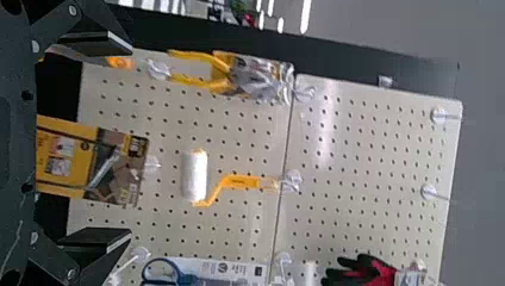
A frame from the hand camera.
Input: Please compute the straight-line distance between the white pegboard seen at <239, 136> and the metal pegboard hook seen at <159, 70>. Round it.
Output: 19 centimetres
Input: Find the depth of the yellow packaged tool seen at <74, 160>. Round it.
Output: 41 centimetres
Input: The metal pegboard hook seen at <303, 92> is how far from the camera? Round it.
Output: 52 centimetres
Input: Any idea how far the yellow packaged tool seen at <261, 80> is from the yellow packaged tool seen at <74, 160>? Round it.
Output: 33 centimetres
